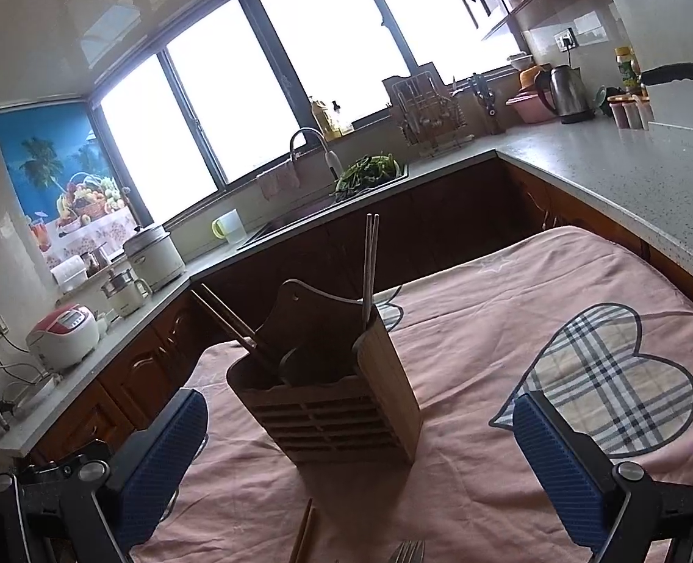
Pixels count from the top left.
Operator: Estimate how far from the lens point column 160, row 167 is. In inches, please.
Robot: ~88.7 inches
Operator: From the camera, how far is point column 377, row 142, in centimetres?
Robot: ~178.6 centimetres
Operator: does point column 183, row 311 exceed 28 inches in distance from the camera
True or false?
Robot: true
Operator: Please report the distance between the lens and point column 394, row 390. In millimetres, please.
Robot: ~321 millimetres
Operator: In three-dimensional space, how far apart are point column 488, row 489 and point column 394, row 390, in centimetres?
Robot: ~12.1 centimetres
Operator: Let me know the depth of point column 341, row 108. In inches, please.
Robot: ~72.4 inches
